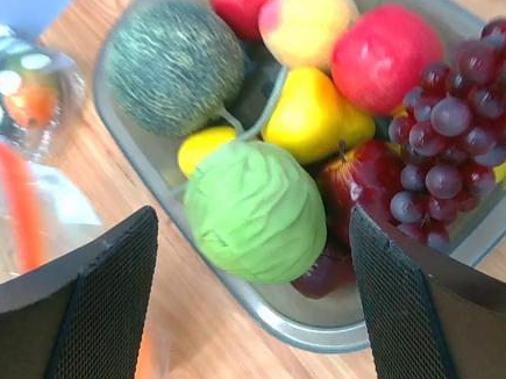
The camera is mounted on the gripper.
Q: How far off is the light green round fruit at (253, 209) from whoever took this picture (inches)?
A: 10.1 in
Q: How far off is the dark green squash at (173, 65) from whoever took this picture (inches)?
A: 13.7 in
